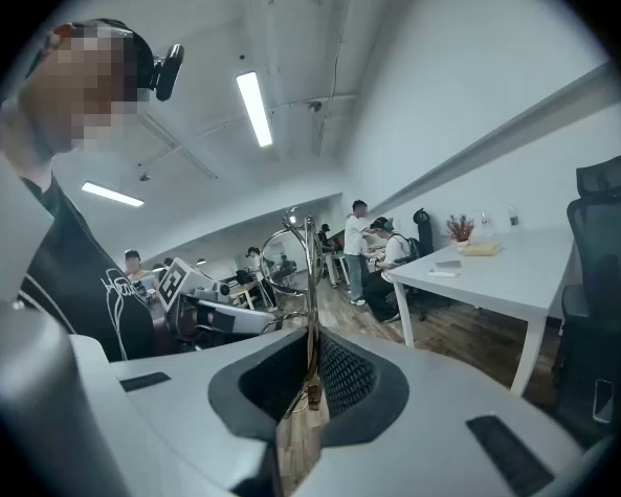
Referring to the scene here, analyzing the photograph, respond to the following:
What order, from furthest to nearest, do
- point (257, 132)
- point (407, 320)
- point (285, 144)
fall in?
point (285, 144)
point (257, 132)
point (407, 320)

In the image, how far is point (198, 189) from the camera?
3057mm

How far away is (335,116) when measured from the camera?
7.048 ft

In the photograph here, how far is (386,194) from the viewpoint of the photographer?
82.16 inches

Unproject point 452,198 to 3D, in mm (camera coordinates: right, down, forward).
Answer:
(1388, -502, 1189)

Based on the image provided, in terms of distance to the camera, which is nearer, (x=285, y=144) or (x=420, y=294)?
(x=420, y=294)

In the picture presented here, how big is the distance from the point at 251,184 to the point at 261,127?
1585 millimetres

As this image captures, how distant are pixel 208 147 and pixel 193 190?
1315 millimetres

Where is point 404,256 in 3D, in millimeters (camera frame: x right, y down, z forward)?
(999, 86, 1523)

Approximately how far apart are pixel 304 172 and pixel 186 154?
7.520ft

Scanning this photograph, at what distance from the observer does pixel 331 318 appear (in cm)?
222.7

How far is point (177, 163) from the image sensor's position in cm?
226.7

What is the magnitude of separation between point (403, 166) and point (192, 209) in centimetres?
402.4

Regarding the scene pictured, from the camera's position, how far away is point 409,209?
188.2cm

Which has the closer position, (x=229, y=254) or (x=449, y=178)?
(x=449, y=178)

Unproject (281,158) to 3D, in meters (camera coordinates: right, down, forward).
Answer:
(-0.632, -1.923, 3.103)

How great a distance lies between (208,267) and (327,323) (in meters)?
3.917

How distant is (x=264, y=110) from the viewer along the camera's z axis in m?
1.475

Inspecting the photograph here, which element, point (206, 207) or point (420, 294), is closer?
point (420, 294)

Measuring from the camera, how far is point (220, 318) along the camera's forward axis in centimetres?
16.1

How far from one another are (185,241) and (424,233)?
4.384 m

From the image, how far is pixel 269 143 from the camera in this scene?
210.2 cm

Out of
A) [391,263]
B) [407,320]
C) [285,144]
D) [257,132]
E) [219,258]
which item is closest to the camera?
[407,320]
